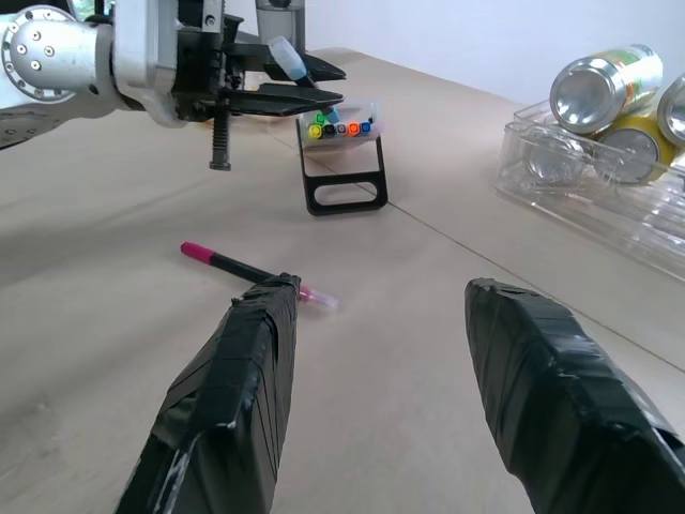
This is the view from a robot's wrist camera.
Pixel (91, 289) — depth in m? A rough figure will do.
0.30 m

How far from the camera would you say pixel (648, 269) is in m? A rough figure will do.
0.33 m

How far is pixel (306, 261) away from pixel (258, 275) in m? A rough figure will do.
0.04 m

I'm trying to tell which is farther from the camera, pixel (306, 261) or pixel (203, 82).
pixel (306, 261)

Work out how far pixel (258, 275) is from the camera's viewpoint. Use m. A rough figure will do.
0.31 m

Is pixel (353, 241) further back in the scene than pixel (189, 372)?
yes

